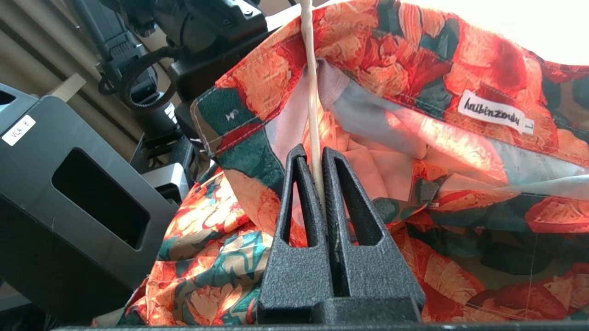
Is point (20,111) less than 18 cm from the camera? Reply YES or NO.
NO
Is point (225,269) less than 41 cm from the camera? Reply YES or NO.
YES
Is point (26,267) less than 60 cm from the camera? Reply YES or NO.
YES
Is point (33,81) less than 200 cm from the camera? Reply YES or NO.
YES
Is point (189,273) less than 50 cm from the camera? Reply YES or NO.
YES
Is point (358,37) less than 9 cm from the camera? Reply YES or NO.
NO
